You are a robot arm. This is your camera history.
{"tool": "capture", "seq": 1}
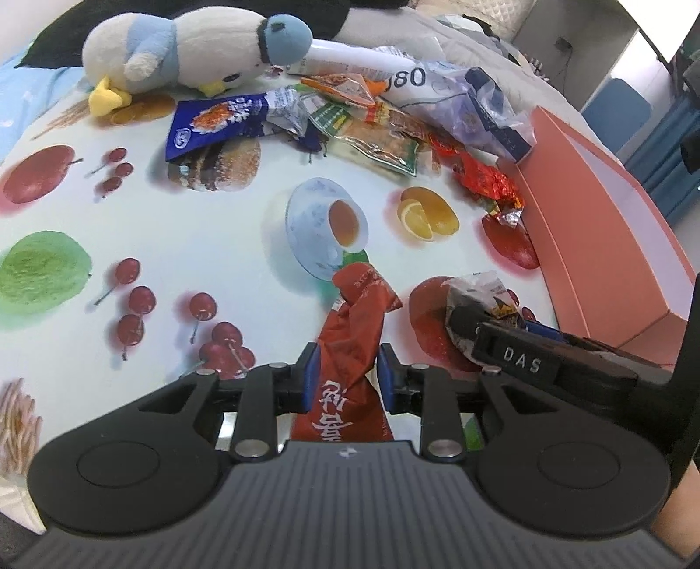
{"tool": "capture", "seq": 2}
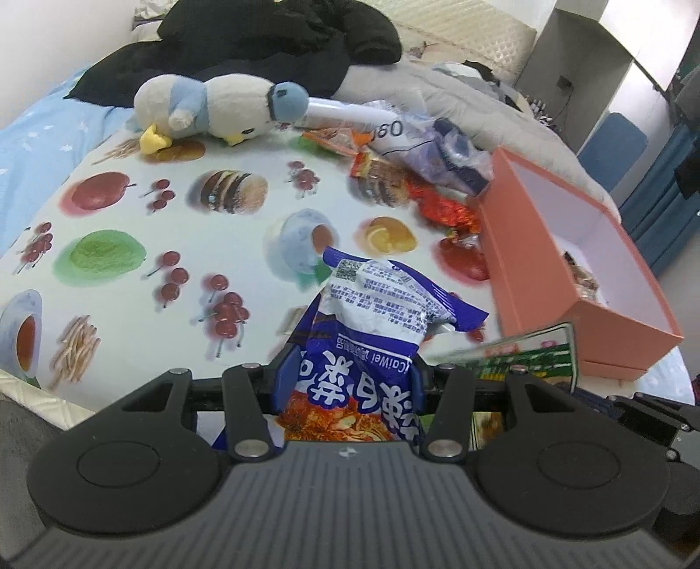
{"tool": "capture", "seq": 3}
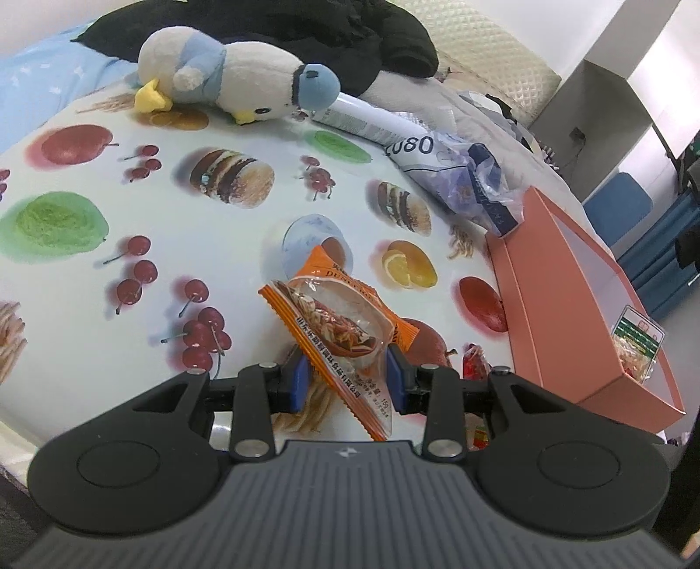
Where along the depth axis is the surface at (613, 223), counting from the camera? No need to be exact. 137 cm.
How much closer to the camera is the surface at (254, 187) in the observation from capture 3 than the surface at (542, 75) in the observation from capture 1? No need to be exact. 124 cm.
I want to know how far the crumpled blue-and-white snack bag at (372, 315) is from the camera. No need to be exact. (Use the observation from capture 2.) 14 cm.
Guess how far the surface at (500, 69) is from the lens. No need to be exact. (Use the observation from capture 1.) 65 cm.
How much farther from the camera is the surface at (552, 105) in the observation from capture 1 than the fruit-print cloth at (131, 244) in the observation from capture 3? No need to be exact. 44 cm.
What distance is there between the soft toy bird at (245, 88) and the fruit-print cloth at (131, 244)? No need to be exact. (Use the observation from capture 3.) 24 cm.
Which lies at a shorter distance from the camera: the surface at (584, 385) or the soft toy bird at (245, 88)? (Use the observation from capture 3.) The surface at (584, 385).
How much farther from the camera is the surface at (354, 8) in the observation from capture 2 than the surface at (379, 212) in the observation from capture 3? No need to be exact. 28 cm.
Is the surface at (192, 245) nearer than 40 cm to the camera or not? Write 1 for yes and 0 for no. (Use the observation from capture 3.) 1
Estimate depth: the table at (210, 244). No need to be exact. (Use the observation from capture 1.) 21 cm.
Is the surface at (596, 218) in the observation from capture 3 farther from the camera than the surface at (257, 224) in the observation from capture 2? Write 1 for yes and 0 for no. 1
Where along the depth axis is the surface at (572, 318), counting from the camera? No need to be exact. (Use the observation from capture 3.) 27 cm.
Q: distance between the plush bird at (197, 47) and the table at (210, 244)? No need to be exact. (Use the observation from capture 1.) 22 cm.
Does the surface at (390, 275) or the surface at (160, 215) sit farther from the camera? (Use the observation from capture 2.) The surface at (160, 215).
